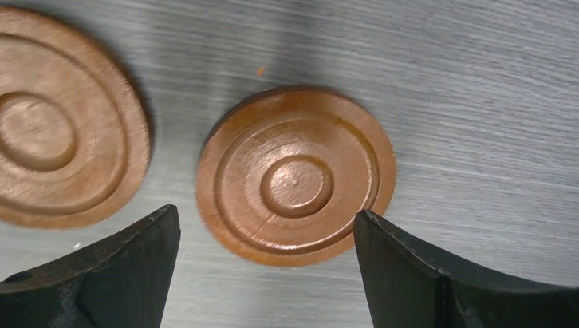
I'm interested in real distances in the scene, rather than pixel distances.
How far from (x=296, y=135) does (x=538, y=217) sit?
181 millimetres

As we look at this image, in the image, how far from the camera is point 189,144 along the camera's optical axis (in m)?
0.18

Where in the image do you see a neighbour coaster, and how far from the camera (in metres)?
(30, 112), 0.159 metres

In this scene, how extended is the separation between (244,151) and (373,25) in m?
0.09

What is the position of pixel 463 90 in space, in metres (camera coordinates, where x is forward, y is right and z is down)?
(0.187, 0.092, -0.039)

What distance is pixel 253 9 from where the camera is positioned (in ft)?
0.51

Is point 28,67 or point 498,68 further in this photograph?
point 498,68

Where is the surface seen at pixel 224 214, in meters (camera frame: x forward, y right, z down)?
(0.189, -0.036, 0.028)

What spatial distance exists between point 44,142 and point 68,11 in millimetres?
65

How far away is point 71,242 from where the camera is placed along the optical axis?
0.20m

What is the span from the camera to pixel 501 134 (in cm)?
20.3

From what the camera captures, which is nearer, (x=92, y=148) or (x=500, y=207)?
(x=92, y=148)

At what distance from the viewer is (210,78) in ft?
0.54

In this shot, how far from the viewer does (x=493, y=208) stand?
0.743ft

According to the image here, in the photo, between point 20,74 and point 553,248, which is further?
point 553,248

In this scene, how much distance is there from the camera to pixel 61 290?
6.4 cm

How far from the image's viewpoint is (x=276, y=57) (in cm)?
16.5

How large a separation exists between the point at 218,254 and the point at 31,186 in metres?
0.11
